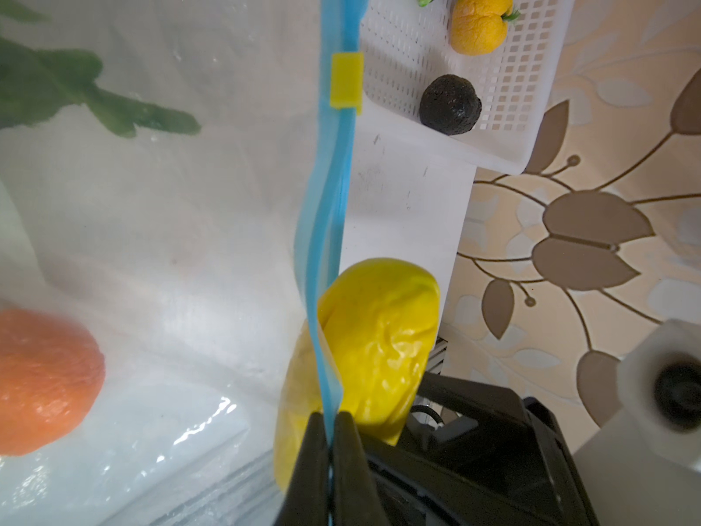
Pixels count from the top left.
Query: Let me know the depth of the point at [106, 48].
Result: 14.9 centimetres
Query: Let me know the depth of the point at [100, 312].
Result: 17.8 centimetres
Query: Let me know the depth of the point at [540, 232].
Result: 53.9 centimetres
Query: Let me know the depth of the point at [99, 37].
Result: 14.6 centimetres
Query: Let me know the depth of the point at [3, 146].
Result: 13.1 centimetres
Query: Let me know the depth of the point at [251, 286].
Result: 25.6 centimetres
